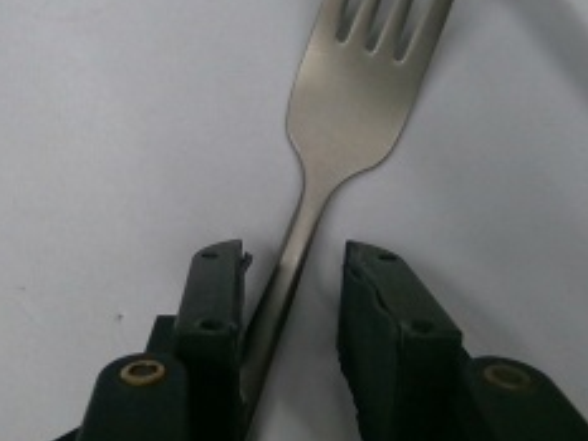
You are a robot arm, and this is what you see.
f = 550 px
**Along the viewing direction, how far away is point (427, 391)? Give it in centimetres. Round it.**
roughly 7 centimeters

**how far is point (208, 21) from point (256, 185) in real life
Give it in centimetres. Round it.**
roughly 4 centimeters

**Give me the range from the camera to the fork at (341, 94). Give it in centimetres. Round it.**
roughly 12 centimeters

